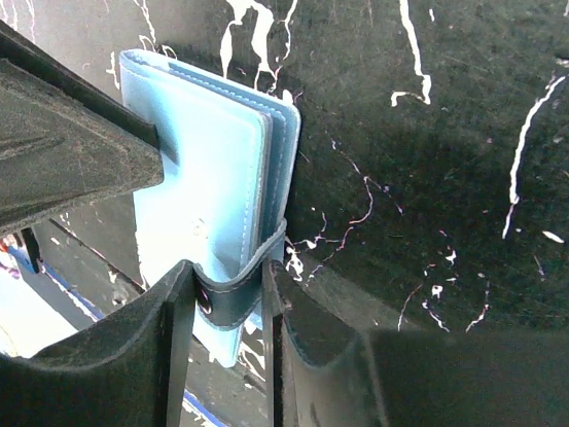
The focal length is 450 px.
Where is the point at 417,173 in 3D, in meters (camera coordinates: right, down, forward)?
(0.035, -0.011, 0.123)

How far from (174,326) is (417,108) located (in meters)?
0.08

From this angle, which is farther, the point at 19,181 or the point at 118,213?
the point at 118,213

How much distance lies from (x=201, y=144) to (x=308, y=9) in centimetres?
5.1

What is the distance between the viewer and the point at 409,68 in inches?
4.41

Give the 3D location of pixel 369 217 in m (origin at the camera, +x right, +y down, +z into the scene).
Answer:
(0.026, 0.001, 0.139)

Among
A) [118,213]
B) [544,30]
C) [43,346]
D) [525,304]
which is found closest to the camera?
[544,30]

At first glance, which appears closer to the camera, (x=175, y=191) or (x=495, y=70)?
(x=495, y=70)

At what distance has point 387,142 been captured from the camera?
0.12 m

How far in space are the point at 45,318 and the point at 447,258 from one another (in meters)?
0.45

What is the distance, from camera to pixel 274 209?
152mm

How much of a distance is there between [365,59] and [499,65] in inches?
1.26

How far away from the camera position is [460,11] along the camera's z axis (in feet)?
0.33

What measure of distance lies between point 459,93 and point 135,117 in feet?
0.34

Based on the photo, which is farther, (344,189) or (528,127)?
(344,189)

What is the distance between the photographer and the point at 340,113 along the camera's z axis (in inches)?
5.08

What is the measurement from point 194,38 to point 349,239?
85 millimetres

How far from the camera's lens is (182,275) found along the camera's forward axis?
13.0 cm

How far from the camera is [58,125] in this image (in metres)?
0.12

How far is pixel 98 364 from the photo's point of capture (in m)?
0.06

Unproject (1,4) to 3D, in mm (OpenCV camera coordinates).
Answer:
(-148, -109, 221)

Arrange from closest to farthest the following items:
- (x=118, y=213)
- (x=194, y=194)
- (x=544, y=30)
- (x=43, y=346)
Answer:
(x=544, y=30) < (x=194, y=194) < (x=118, y=213) < (x=43, y=346)

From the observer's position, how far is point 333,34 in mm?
120
